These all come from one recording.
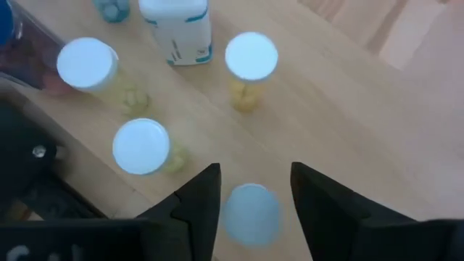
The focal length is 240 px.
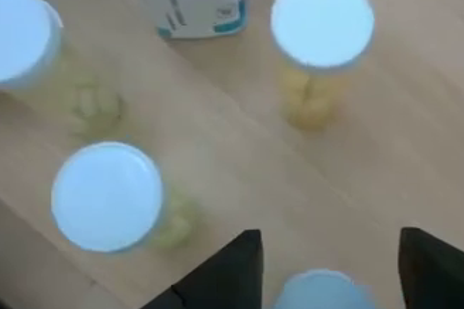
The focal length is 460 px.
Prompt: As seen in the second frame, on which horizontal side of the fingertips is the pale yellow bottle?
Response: left

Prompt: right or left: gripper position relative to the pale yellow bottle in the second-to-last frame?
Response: right

